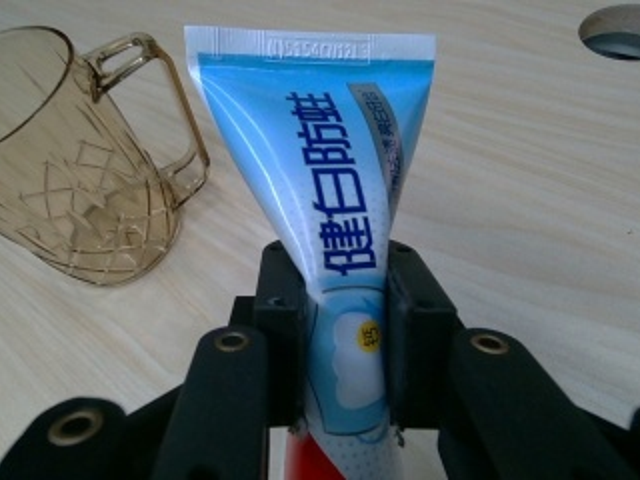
Seen from the camera, the point at (121, 233) lies at a depth of 200 millimeters.
Going straight from the toothpaste tube at (325, 169) to the point at (41, 69) covers 158 millimeters.
Seen from the camera, the point at (285, 295) lies at a depth of 79 millimeters.
The direct distance between the point at (121, 233) and the point at (285, 295) works out to 150 millimeters.
